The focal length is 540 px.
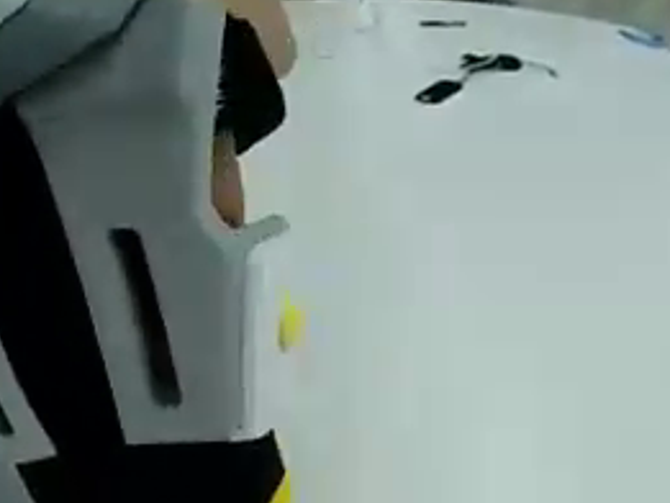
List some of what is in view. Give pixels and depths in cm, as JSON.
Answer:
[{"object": "white table", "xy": [619, 347], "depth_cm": 46.8}]

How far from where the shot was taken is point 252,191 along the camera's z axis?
0.679 meters

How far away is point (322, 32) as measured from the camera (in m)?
1.243

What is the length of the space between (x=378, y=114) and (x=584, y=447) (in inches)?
24.17

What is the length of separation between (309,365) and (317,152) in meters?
0.375

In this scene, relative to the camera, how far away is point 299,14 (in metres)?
1.399

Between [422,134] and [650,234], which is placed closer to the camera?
[650,234]

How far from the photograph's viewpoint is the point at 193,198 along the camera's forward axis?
0.068 metres

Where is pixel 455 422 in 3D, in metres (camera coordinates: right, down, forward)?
(0.096, 0.136, 0.411)

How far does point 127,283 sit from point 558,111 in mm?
958

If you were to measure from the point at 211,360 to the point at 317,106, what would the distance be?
84.2 cm

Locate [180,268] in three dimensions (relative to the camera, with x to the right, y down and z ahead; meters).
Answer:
(-0.021, 0.002, 0.071)

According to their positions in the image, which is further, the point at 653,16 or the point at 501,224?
the point at 653,16

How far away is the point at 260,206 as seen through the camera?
65.2 cm

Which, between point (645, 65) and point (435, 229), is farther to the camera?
point (645, 65)

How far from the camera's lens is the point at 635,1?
4.725 meters

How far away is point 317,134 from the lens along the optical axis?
0.796 metres

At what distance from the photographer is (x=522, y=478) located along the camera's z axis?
1.204ft
